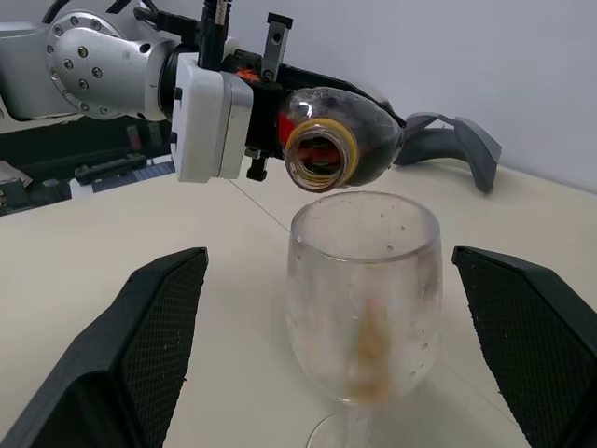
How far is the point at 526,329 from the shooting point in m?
0.072

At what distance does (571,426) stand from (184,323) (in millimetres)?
75

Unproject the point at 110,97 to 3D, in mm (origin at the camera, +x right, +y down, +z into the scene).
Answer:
(-109, -76, 216)

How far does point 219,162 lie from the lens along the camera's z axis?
0.178m

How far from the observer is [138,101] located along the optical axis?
21.4 centimetres

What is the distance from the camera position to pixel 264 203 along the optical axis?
1.878 ft

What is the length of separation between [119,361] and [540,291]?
0.247 ft

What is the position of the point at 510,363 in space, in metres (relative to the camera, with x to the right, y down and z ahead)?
(0.046, 0.029, 0.076)

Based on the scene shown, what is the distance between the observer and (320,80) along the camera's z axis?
199mm

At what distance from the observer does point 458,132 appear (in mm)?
594

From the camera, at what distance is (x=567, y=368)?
6.2 centimetres

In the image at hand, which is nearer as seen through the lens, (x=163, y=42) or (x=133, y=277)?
(x=133, y=277)

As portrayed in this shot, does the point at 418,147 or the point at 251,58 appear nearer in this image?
the point at 251,58

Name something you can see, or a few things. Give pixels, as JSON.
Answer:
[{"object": "squat clear plastic bottle", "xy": [338, 127]}]

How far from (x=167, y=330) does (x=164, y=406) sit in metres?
0.014

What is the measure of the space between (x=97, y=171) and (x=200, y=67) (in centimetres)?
78.1

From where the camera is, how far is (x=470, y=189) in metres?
0.556

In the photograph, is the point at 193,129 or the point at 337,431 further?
the point at 337,431
